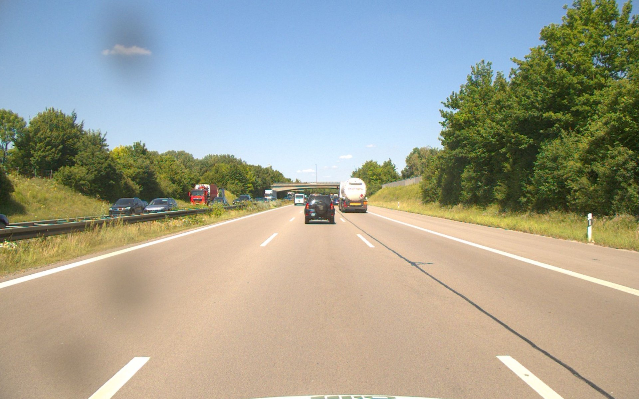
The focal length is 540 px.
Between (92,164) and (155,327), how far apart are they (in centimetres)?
7384

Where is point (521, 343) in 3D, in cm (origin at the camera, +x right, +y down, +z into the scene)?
(212, 152, 578)

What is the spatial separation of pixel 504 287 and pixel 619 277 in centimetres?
309

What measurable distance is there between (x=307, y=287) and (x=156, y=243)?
10.1 m

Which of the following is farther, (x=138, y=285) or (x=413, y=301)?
(x=138, y=285)

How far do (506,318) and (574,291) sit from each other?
2.74 metres

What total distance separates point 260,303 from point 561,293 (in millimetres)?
4995

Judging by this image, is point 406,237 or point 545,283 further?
point 406,237

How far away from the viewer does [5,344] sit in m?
5.58

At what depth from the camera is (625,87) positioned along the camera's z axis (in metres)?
25.7

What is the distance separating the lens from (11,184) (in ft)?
168

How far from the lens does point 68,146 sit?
248 feet

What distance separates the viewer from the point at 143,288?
8.99m

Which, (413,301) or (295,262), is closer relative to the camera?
(413,301)

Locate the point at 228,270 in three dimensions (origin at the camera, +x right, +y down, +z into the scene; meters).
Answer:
(-2.01, 1.48, 11.20)

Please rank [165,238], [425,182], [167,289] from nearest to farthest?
[167,289]
[165,238]
[425,182]

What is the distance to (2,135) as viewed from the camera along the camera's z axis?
66.5 m

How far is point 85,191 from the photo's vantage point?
72.9 metres

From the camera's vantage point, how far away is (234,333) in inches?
234

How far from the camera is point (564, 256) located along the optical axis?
14.6 meters

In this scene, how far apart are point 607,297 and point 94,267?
9873 millimetres

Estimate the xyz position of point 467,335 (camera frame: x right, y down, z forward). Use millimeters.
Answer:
(1600, 1488, 6006)

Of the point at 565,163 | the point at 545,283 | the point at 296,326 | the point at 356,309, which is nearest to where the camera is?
the point at 296,326
